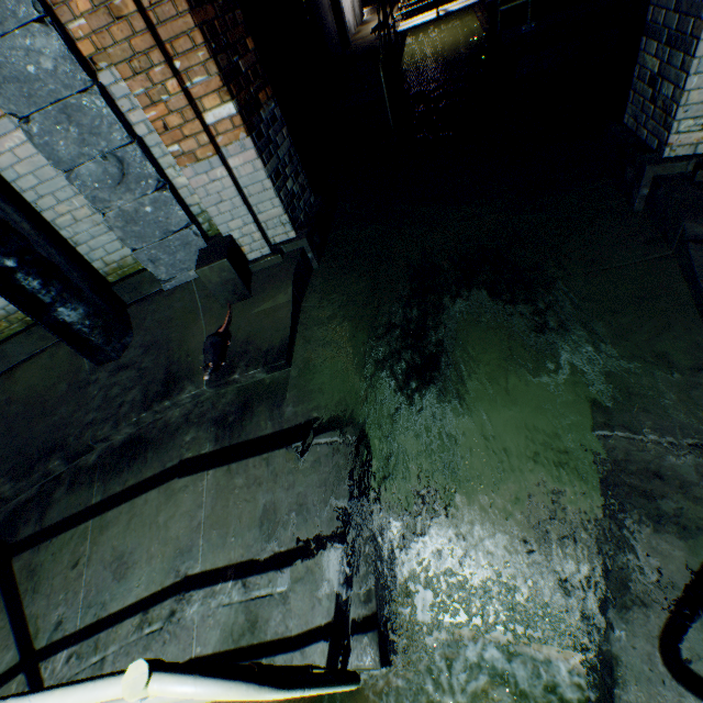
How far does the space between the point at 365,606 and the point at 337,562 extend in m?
0.26

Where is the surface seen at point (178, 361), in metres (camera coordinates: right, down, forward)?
(-1.67, 0.10, 3.39)

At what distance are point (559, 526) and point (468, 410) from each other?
0.85 meters

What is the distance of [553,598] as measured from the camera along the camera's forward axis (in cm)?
193

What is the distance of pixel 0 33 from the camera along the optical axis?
7.50 ft

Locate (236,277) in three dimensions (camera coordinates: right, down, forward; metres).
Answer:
(-1.10, -0.71, 3.36)

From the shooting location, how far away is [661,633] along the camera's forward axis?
1.46 metres

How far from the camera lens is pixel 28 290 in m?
2.92

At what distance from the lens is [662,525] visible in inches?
66.2

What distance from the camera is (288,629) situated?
1.82m

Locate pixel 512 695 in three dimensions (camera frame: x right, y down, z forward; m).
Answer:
(4.01, 8.57, 8.75)

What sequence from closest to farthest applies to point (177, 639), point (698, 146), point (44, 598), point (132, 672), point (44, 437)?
point (132, 672), point (177, 639), point (44, 598), point (698, 146), point (44, 437)

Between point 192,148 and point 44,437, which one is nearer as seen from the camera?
point 192,148

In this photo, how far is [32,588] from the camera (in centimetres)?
243

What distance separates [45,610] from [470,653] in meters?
9.08

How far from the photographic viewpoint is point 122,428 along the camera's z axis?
10.2 ft

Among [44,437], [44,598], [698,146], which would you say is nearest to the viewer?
[44,598]

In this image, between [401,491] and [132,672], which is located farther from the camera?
[401,491]

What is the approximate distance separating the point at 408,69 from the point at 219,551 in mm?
11068

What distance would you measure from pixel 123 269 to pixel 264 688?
12.9 feet

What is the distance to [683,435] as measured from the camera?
1878 millimetres

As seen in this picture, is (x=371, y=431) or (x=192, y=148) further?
(x=192, y=148)

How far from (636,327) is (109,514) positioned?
4.01 meters
